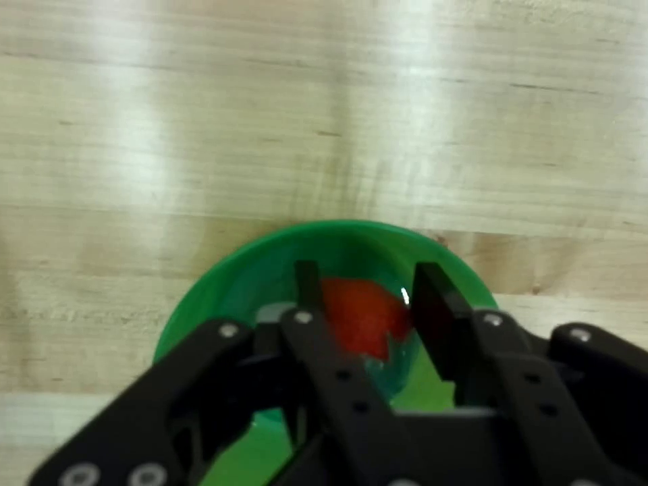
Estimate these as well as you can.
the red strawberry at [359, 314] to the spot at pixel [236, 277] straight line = 55mm
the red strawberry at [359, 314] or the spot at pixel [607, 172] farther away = the spot at pixel [607, 172]
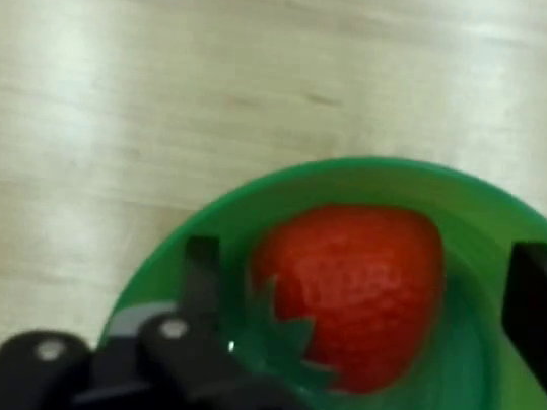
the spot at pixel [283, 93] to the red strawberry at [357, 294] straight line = 62mm
